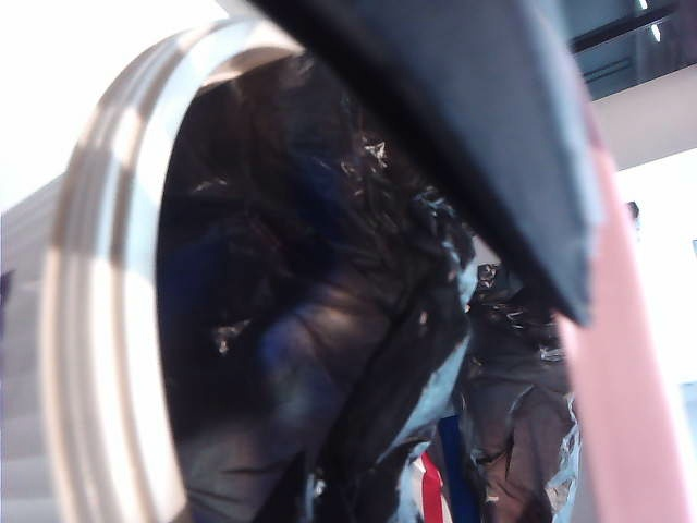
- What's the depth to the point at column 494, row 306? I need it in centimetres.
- 19 cm
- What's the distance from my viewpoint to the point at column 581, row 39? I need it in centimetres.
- 380 cm
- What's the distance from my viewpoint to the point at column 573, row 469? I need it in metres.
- 0.17 m
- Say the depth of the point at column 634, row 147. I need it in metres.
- 1.83 m
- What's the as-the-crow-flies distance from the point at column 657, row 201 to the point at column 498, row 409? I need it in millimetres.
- 1895 mm
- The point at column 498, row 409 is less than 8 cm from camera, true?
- No
